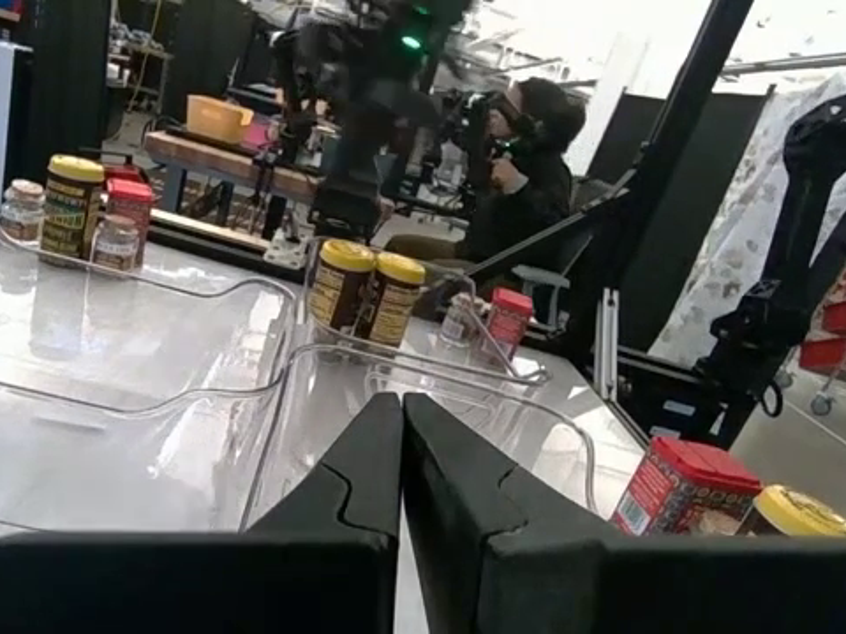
In the wrist camera image, pointing straight at the red-lidded boxy spice container at (691, 478) requires the gripper to move down.
Measured at the fingertips, my distance to the yellow lid at (351, 256) is 0.42 metres.
The approach depth from the fingertips to the red-lidded boxy spice container at (691, 478) is about 0.22 metres.
In the left-right direction, the red-lidded boxy spice container at (691, 478) is displaced from the claw by 0.21 metres to the right.
